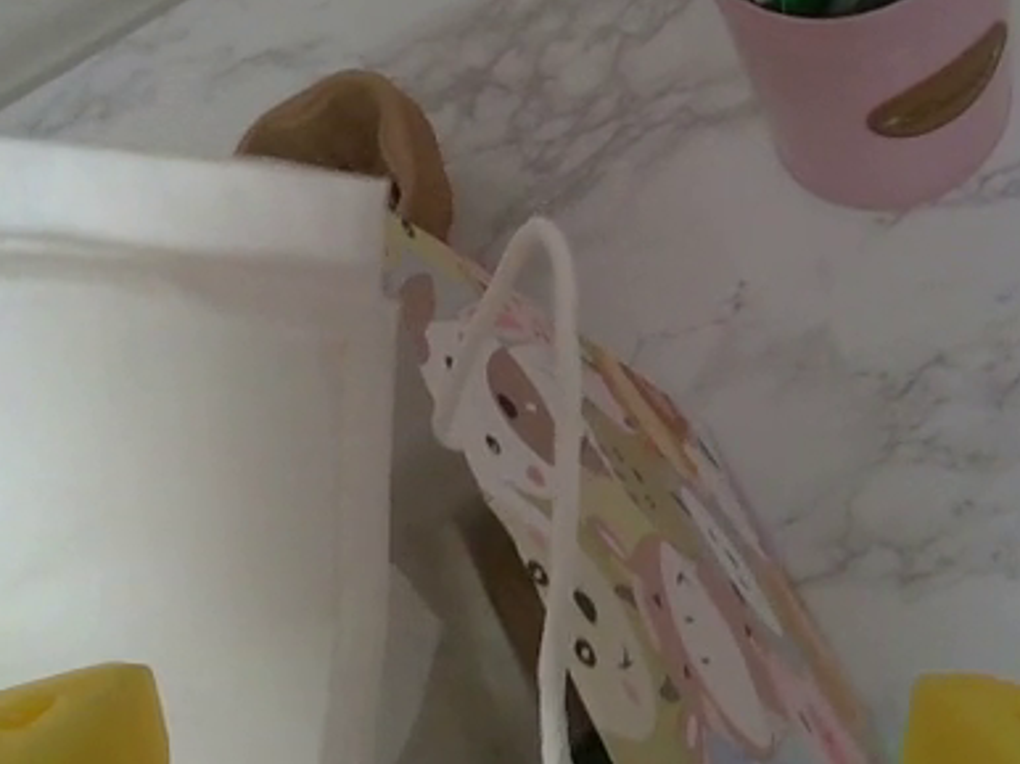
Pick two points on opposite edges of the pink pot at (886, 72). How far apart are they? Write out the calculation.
Physical span ≈ 9.1 cm
Opposite edges: (765, 113), (1004, 48)
Apparent span = sqrt((1004 - 765)^2 + (113 - 48)^2) = 248 px
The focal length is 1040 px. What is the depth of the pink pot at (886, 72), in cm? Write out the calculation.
Distance = focal length * physical span / apparent span = 1040 * 9.1 / 248 = 38.2 cm
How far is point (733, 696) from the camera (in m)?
0.230
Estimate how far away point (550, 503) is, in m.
0.217
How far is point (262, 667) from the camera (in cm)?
12.3
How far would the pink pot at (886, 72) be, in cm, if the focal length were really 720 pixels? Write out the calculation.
Distance = focal length * physical span / apparent span = 720 * 9.1 / 248 = 26.4 cm
